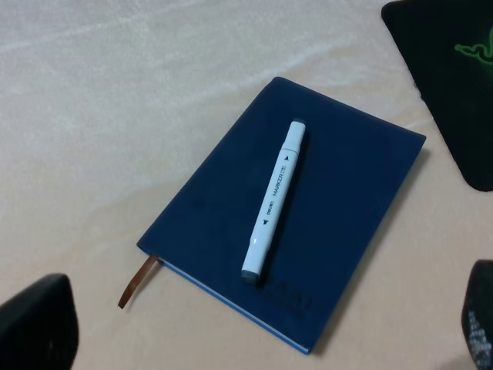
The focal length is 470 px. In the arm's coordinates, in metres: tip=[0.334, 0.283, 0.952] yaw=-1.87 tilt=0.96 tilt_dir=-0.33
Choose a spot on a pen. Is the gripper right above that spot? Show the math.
Pen: pixel (274, 199)
Where the gripper would land: below the picture
Gap right in the picture ≈ 0.024 m
Gap up in the picture ≈ 0.143 m
Picture right, in the arm's axes = (cos(yaw), sin(yaw)) = (cos(-1.87), sin(-1.87)) = (-0.295, -0.956)
Picture up, in the arm's axes = (-sin(yaw), cos(yaw)) = (0.956, -0.295)
Move = gap right × picture right + gap up × picture up = 0.024 × (-0.295, -0.956) + 0.143 × (0.956, -0.295) = (0.130, -0.065) m
New position = tip + move = (0.334, 0.283) + (0.130, -0.065) = (0.464, 0.218) m
Distance to move = √(0.130² + (-0.065)²) = 0.145 m
Lined up (within 0.02 m)? 0.145 ≥ 0.02, so no
